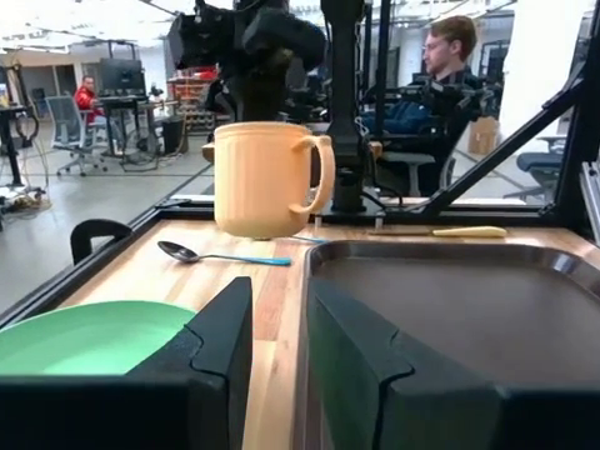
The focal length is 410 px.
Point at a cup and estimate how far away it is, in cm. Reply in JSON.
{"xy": [263, 149], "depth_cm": 31.5}
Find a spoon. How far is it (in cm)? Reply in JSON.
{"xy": [174, 249], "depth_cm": 61.4}
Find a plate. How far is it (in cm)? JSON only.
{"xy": [88, 339], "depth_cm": 40.6}
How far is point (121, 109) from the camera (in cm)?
522.9
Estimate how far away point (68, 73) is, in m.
5.204
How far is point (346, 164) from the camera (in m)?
0.713
